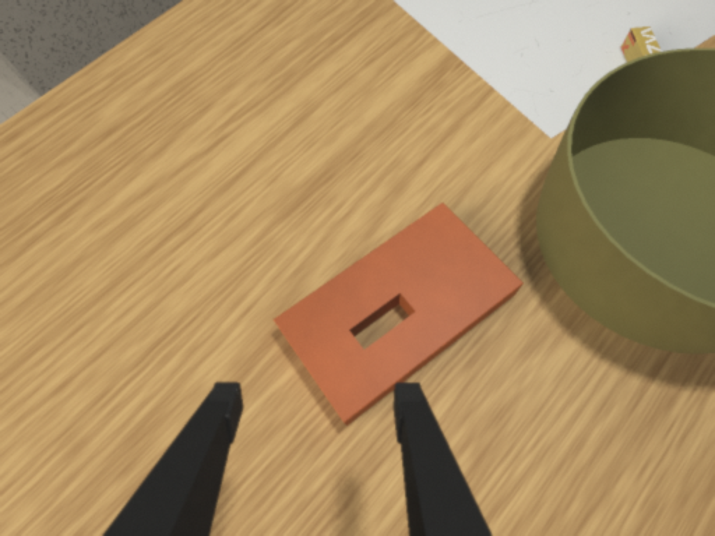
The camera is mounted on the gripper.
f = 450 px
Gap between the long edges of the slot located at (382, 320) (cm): 1.3cm
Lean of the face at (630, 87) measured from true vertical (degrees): 2 deg
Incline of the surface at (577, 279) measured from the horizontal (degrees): 85 deg
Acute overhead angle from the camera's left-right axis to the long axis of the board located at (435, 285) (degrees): 36 deg
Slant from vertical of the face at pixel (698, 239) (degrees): 90 deg
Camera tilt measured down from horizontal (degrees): 65 deg
